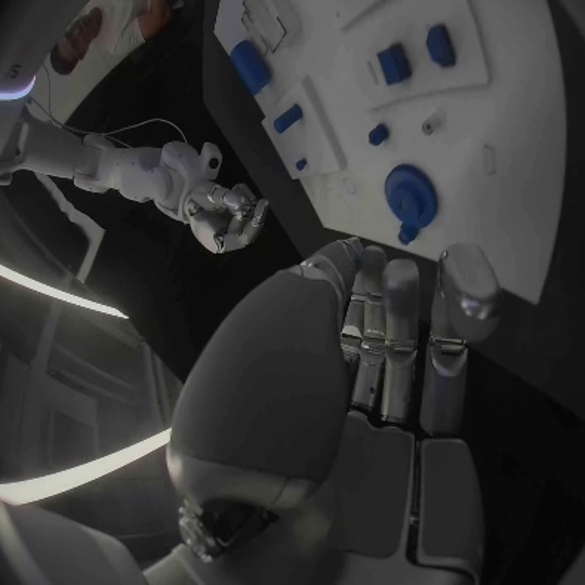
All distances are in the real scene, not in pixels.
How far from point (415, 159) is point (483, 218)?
0.254ft

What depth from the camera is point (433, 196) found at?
0.153 meters

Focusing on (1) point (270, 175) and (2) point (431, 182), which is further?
(1) point (270, 175)

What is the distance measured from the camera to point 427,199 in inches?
6.17

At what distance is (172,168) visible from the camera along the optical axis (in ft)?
0.922

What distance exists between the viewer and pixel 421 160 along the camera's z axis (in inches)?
5.76

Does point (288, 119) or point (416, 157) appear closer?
point (416, 157)

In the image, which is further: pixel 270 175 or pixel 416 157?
pixel 270 175

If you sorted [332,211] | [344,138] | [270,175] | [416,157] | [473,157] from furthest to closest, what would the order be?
[270,175] → [332,211] → [344,138] → [416,157] → [473,157]

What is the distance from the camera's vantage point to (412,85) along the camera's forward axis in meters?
0.101

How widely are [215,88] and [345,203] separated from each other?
391 mm

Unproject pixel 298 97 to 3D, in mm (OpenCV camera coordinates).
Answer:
(3, -188, 198)

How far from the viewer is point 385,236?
26.6 cm

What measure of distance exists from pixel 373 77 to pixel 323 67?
0.065m

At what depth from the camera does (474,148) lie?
0.315ft

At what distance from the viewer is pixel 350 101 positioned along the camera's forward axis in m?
0.164

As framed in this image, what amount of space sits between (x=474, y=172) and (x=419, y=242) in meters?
0.111

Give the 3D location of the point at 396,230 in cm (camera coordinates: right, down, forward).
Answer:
(13.7, -6.7, 24.0)

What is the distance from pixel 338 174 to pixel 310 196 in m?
0.119

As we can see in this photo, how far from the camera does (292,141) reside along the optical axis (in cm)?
27.3

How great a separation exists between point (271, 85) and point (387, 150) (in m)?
0.186

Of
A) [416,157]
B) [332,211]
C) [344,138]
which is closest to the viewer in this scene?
[416,157]

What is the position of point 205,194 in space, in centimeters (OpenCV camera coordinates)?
(-13.5, -11.8, 27.9)
